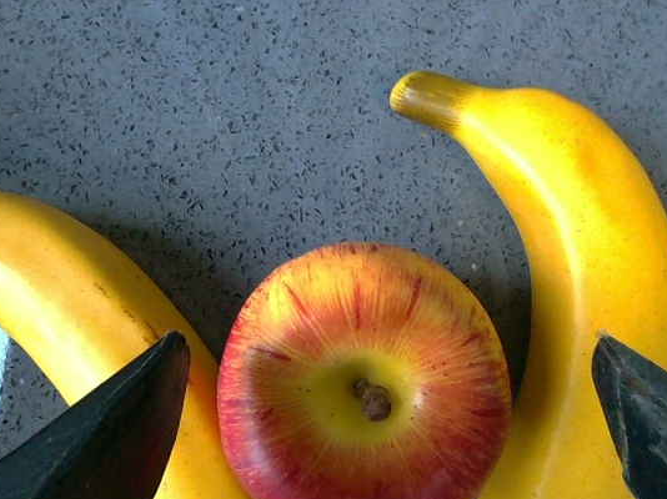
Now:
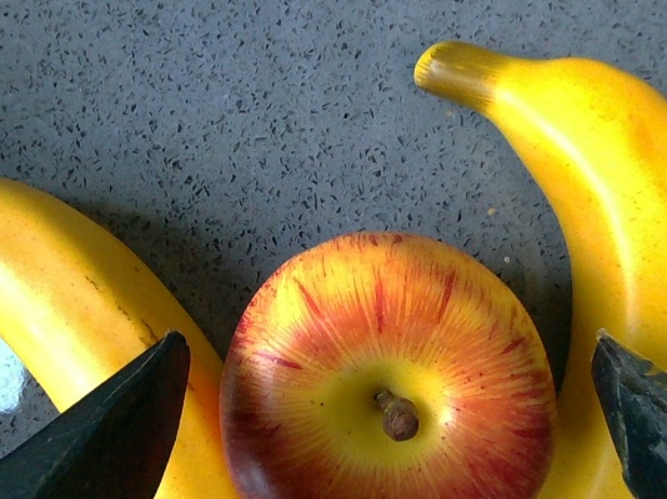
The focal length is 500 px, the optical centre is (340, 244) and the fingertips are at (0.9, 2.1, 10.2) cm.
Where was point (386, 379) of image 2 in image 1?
[364, 369]
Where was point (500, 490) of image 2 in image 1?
[460, 462]
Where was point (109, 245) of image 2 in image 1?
[112, 254]
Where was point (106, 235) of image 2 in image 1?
[109, 245]
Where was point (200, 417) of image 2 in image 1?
[198, 408]
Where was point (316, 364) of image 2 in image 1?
[303, 356]
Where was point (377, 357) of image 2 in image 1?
[356, 350]
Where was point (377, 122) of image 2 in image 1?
[357, 143]
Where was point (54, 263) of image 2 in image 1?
[65, 271]
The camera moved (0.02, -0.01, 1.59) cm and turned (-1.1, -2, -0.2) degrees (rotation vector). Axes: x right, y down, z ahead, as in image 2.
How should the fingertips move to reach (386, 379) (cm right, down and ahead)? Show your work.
In image 1: (364, 369)
Lens distortion: small
Corrected for the turn = (364, 369) rotated by (1.1, 2, 0.2) degrees = (381, 359)
Parallax in y = 359 - 379 = -20 px
Pixels from centre = 359 - 244 = 115 px
Depth = (focal length * move down - pixels from centre * move ahead) / parallax = (500 * (-0.01) - 115 * 1.59) / (-20) = (-5 - 182.85) / (-20) = -187.85 / (-20) = 9.4 cm
Right of the camera = (x - centre x) * depth / focal length = (386 - 340) * 9.4 / 500 = 0.9 cm
Down from the camera = (y - centre y) * depth / focal length = (379 - 244) * 9.4 / 500 = 2.5 cm
From the fingertips = (right, down, depth) - fingertips = (0.9, 2.5, 9.4) - (0.9, 2.1, 10.2) = (0.0, 0.4, -0.8) cm
Between the fingers? yes
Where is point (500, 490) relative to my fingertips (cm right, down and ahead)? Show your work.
In image 1: (460, 462)
Lens distortion: small
Corrected for the turn = (460, 462) rotated by (1.1, 2, 0.2) degrees = (477, 453)
Parallax in y = 453 - 490 = -37 px
Pixels from centre = 453 - 244 = 209 px
Depth = (focal length * move down - pixels from centre * move ahead) / parallax = (500 * (-0.01) - 209 * 1.59) / (-37) = (-5 - 332.31) / (-37) = -337.31 / (-37) = 9.1 cm
Right of the camera = (x - centre x) * depth / focal length = (500 - 340) * 9.1 / 500 = 2.9 cm
Down from the camera = (y - centre y) * depth / focal length = (490 - 244) * 9.1 / 500 = 4.5 cm
From the fingertips = (right, down, depth) - fingertips = (2.9, 4.5, 9.1) - (0.9, 2.1, 10.2) = (2.0, 2.4, -1.1) cm
Between the fingers? maybe
